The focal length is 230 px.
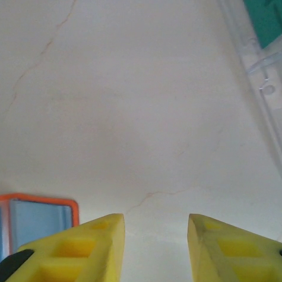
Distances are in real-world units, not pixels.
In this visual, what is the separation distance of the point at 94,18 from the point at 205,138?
0.138 meters

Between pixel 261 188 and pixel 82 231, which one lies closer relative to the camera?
pixel 82 231

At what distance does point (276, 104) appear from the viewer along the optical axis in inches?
6.48

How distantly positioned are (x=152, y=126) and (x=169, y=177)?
0.148ft

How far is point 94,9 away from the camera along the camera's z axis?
0.201m

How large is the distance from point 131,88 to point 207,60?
65mm

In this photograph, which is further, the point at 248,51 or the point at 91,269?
the point at 248,51

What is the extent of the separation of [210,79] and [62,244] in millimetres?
152

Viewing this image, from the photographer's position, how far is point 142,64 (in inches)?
7.58

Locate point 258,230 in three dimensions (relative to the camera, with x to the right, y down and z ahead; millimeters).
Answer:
(92, 70, 178)

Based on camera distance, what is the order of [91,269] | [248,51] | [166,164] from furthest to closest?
[166,164] → [248,51] → [91,269]

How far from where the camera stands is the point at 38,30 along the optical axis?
22.0cm

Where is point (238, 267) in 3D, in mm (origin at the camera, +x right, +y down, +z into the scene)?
(25, 32, 57)

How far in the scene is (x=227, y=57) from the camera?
0.172 m

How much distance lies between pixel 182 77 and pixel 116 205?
0.411ft

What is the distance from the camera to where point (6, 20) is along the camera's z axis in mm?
229

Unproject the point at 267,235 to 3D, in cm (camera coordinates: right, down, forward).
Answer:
(9.9, 7.4, 17.6)

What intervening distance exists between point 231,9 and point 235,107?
7.2 centimetres

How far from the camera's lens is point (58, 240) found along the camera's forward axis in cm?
7.1

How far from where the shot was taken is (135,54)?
194 mm

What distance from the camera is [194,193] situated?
7.50 inches

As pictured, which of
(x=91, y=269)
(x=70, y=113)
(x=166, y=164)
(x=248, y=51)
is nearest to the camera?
(x=91, y=269)

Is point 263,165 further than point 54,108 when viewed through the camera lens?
No
